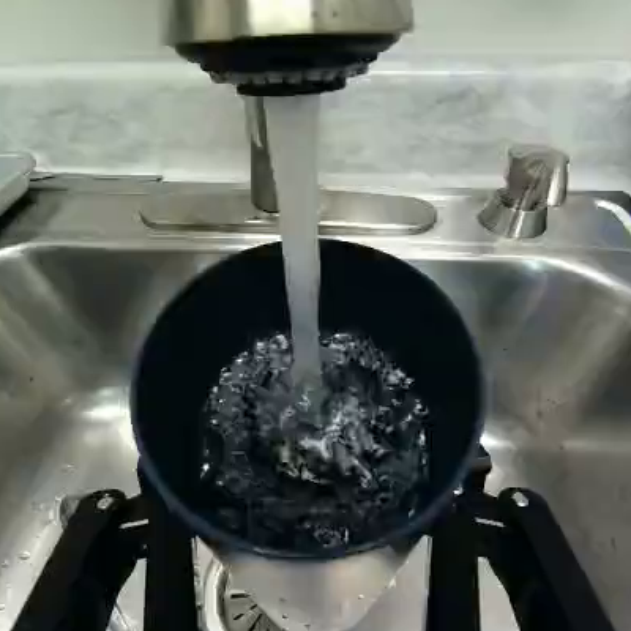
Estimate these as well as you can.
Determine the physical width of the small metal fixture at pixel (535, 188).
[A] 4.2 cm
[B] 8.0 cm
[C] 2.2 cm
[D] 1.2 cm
A
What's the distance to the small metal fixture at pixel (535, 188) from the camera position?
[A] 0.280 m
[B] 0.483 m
A
